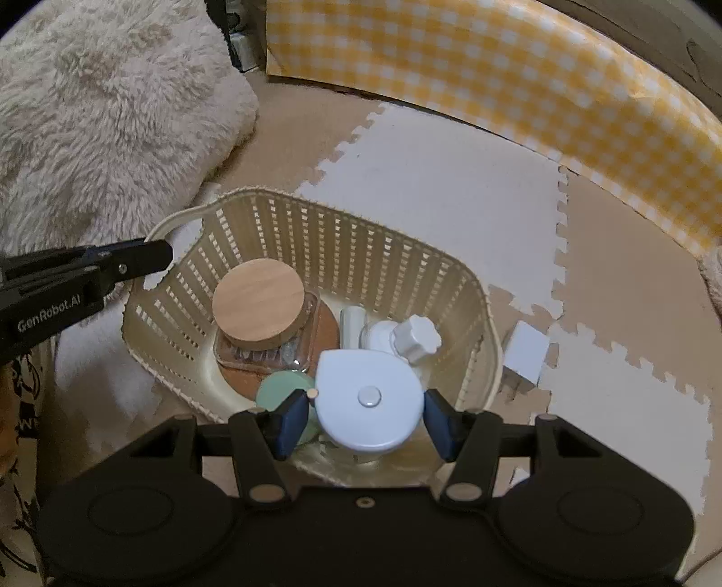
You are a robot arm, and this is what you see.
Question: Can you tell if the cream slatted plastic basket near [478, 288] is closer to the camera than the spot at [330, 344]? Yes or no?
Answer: yes

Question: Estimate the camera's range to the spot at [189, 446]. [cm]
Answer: about 6.9 centimetres

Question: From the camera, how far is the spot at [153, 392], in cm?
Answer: about 22.6 centimetres

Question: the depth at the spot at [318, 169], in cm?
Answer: about 35.8 centimetres

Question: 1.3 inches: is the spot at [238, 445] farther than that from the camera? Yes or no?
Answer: yes

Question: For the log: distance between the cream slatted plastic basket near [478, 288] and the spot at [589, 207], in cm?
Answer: about 34.0 centimetres

